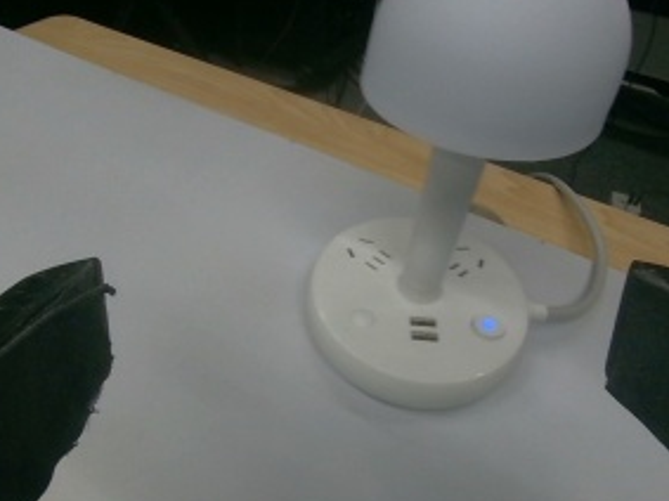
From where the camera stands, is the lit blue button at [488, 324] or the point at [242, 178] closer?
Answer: The lit blue button at [488, 324] is the nearer one.
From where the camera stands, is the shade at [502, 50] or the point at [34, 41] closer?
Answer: The shade at [502, 50] is the nearer one.
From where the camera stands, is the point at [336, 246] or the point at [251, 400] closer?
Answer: The point at [251, 400] is the nearer one.
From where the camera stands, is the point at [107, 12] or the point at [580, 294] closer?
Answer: The point at [580, 294] is the nearer one.
